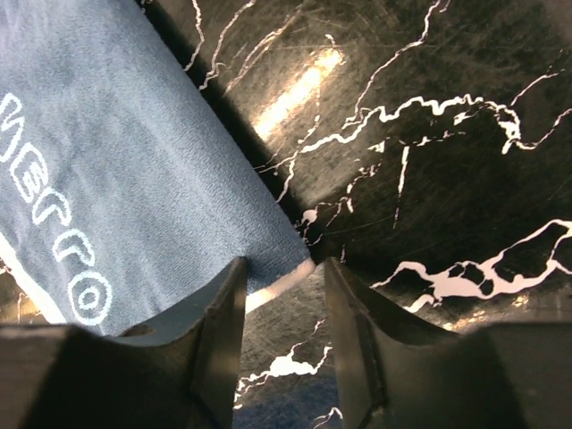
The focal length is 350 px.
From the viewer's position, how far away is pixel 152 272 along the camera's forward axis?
200 millimetres

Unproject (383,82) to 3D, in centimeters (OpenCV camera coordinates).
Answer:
(3.4, -5.0, 12.7)

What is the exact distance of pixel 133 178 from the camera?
0.614 ft

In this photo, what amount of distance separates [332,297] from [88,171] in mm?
165

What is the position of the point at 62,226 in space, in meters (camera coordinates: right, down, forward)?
(-0.152, 0.005, 0.231)

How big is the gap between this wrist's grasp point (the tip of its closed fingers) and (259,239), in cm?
1.6

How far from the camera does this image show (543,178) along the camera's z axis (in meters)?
0.112

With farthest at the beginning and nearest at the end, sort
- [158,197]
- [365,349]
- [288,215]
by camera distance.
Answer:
[158,197] > [288,215] > [365,349]

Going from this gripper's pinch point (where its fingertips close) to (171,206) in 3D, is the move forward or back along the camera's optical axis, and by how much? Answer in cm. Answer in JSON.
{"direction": "forward", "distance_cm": 3.0}

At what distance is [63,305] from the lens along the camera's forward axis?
25.6 cm

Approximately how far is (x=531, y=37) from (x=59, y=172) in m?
0.244

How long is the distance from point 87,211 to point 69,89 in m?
0.071

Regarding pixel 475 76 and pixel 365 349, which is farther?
pixel 475 76

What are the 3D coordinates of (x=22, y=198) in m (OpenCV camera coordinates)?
(-0.192, -0.014, 0.248)

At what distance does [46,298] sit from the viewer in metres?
0.269

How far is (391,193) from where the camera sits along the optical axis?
0.136 meters

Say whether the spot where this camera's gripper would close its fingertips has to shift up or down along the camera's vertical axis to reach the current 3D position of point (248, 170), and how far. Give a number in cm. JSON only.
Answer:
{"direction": "up", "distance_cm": 4.1}

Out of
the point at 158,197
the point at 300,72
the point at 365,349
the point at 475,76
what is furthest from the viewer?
the point at 158,197

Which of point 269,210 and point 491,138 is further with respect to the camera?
point 269,210

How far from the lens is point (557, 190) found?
0.111 m

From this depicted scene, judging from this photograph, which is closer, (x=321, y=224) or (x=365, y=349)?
(x=365, y=349)

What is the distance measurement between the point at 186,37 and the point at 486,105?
0.430 ft

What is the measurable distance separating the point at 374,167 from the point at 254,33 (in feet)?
0.248

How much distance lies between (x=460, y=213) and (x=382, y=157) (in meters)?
0.035

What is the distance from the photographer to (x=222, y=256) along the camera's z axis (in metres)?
0.169

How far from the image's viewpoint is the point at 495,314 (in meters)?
0.129

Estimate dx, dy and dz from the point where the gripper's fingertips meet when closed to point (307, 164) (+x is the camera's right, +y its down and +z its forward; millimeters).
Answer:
(9, -43, 0)
